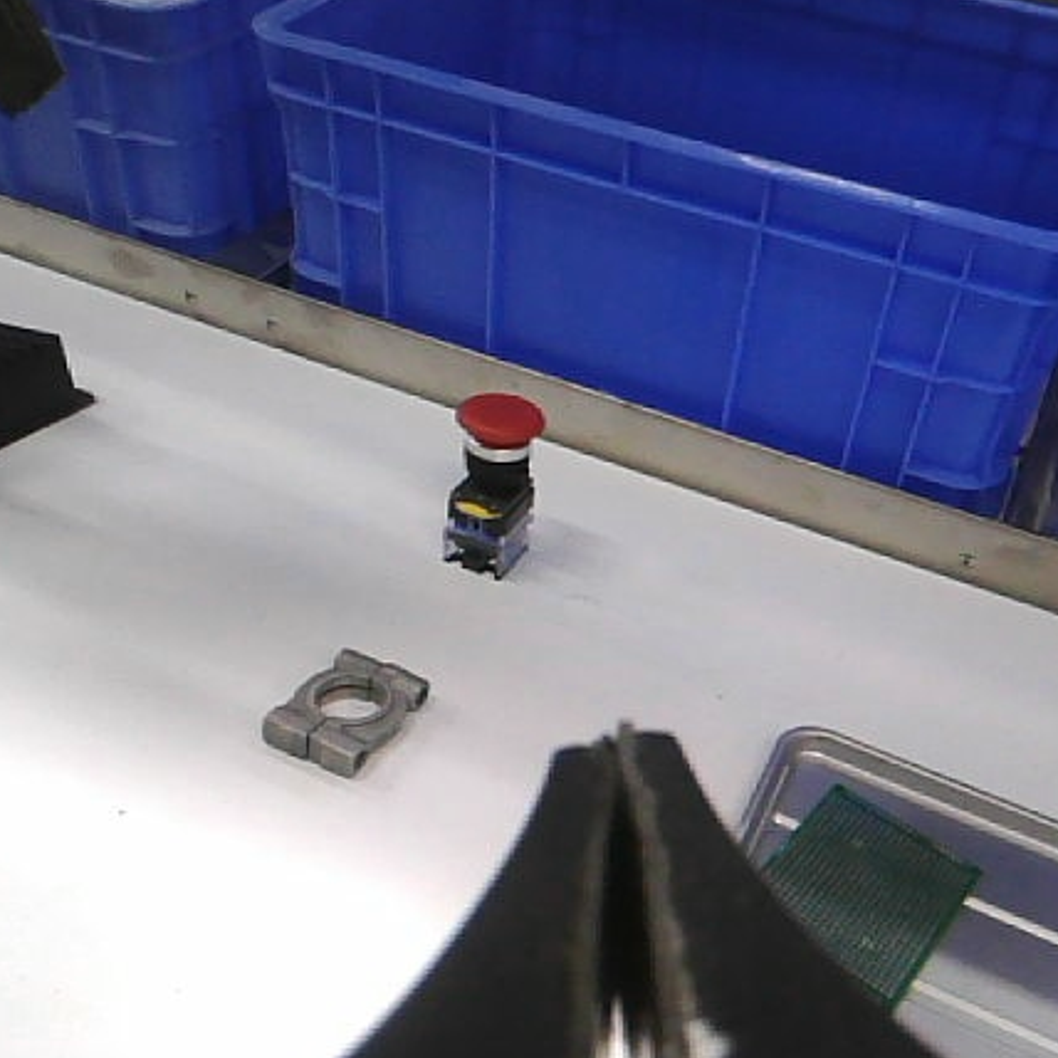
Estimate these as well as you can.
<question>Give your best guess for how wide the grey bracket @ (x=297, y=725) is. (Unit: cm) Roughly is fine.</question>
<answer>5</answer>
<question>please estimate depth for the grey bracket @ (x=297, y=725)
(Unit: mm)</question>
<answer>436</answer>
